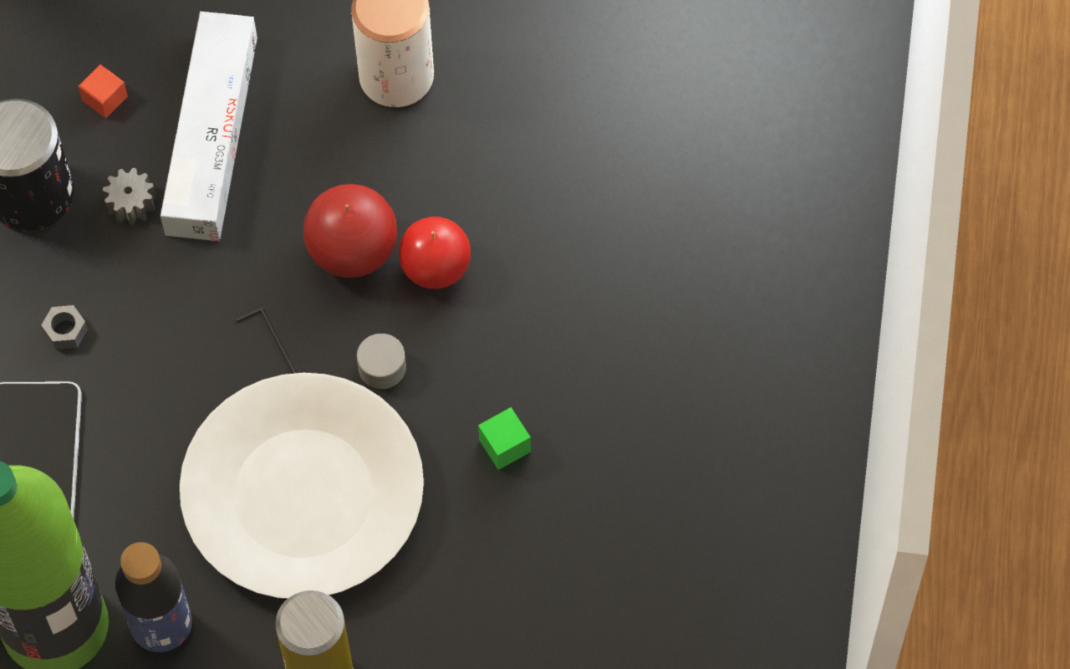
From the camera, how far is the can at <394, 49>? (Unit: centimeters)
271 cm
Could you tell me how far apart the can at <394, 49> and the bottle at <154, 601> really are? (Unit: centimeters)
53 cm
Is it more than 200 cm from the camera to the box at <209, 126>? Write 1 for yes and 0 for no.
1
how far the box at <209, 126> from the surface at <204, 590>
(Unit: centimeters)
41 cm
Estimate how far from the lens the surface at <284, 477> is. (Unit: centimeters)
266 cm
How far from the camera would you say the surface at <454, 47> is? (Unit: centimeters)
283 cm
